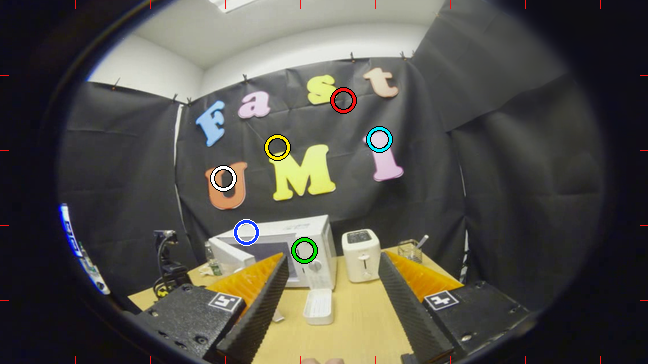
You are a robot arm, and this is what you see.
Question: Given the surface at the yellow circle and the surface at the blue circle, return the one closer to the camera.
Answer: the surface at the blue circle

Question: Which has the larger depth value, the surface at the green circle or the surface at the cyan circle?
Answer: the surface at the cyan circle

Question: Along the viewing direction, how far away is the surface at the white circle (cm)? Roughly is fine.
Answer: roughly 108 cm

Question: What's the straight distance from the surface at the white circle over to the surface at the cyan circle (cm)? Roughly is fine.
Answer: roughly 101 cm

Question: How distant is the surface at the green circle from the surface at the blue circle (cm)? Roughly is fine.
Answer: roughly 26 cm

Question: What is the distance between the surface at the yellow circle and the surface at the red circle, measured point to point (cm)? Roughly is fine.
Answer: roughly 55 cm

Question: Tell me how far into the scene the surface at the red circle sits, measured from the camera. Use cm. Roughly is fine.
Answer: roughly 107 cm

